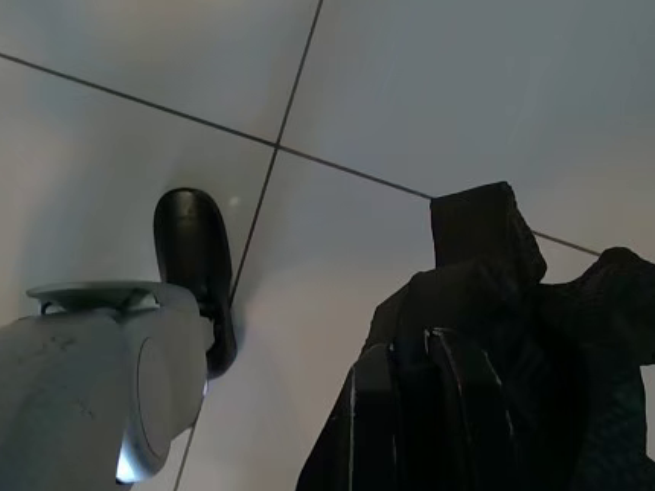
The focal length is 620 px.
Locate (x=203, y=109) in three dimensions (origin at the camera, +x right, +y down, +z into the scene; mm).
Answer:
(-120, -133, 614)

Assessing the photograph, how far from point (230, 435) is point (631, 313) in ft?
1.90

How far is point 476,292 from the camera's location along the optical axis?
0.13 meters

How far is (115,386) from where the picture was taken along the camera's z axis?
0.26 metres

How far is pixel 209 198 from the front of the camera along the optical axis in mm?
601

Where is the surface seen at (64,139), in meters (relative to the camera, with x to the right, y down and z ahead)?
(-0.250, -0.101, 0.606)

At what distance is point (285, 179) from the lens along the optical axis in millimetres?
626

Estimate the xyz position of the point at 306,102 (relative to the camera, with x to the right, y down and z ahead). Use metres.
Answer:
(-0.020, -0.141, 0.620)

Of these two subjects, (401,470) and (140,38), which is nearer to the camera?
(401,470)

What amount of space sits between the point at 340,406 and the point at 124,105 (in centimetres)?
57.9

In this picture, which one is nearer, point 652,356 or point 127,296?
point 652,356

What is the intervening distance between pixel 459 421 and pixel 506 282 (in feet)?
0.21

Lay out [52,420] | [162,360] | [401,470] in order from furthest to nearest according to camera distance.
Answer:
[162,360] → [52,420] → [401,470]

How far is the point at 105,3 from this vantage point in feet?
1.96

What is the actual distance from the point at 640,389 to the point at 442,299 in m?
0.04

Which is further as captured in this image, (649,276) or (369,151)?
(369,151)

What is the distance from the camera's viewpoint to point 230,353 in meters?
0.63

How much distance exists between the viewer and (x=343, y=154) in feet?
2.06

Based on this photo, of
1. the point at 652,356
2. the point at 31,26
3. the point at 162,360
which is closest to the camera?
the point at 652,356

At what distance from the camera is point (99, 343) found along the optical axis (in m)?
0.26

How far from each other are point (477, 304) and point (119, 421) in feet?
0.59

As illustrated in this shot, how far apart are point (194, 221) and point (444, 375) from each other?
51.8cm

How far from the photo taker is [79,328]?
0.870 ft
